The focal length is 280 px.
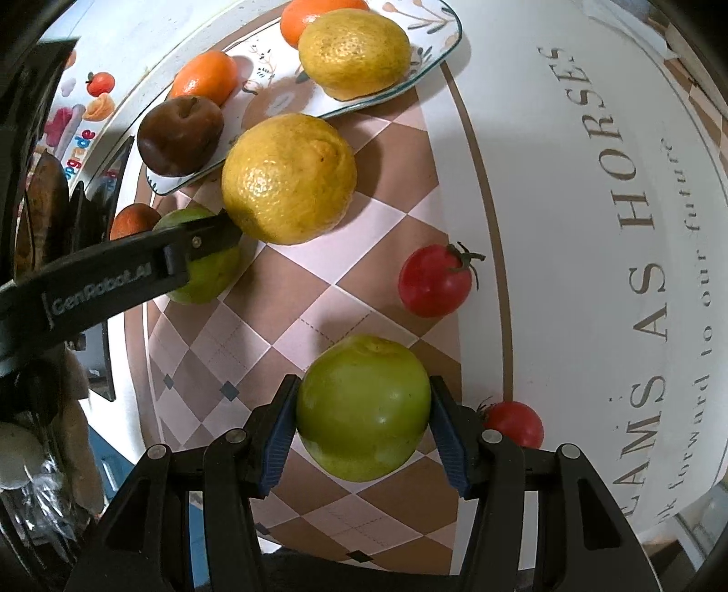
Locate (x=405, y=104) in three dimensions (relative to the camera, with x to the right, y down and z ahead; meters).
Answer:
(0.025, -0.119, 0.130)

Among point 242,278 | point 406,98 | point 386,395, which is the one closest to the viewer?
point 386,395

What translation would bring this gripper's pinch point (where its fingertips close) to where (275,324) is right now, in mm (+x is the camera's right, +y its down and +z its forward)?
(-51, -28, 26)

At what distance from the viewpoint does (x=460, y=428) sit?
0.259ft

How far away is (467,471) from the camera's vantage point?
6.4cm

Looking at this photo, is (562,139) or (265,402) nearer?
(562,139)

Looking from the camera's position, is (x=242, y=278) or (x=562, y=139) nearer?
(x=562, y=139)

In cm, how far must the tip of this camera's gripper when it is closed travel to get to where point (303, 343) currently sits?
4.2

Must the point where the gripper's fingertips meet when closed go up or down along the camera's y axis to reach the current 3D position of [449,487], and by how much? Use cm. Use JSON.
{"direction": "down", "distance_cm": 5.6}

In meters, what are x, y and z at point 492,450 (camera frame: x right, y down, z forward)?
(0.037, 0.040, 0.067)

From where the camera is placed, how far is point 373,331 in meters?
0.135

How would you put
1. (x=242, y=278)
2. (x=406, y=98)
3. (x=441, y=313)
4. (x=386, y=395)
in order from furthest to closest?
(x=242, y=278) → (x=406, y=98) → (x=441, y=313) → (x=386, y=395)

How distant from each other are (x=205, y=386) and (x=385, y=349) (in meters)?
0.150

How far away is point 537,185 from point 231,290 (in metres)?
0.186

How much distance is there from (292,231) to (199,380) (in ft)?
0.469

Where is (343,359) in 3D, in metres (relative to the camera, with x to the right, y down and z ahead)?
(-0.006, 0.017, 0.097)

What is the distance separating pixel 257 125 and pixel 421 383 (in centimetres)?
12.3

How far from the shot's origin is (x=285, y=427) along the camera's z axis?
0.090m

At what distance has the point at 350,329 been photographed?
0.139 m

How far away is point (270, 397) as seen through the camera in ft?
0.513

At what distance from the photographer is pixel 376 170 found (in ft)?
0.445

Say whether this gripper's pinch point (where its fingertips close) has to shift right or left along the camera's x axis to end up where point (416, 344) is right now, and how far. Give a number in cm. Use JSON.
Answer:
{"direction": "right", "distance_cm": 2.4}

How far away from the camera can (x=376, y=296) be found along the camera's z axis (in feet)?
0.443

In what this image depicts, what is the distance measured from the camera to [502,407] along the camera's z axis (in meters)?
0.101

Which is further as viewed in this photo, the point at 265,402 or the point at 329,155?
the point at 265,402

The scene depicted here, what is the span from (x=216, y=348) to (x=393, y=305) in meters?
0.124

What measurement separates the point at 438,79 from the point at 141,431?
41.7cm
